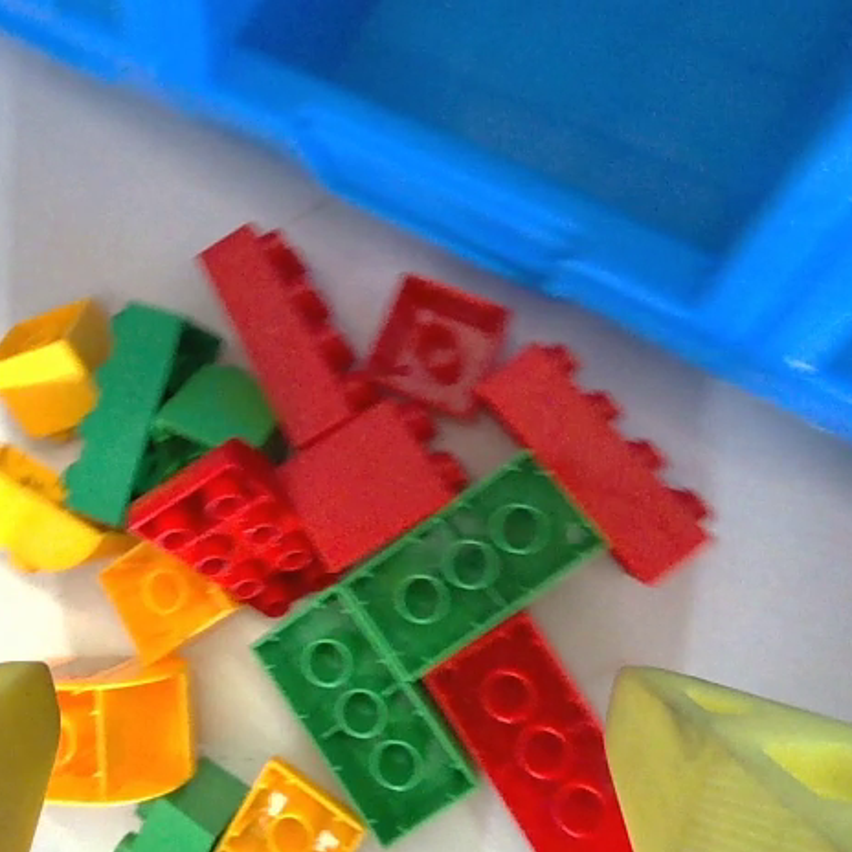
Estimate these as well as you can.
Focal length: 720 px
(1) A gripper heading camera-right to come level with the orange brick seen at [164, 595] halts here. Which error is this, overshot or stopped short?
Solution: overshot
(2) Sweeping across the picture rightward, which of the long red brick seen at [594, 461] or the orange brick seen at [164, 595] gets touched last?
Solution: the long red brick
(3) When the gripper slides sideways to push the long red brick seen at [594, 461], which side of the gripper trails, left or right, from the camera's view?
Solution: left
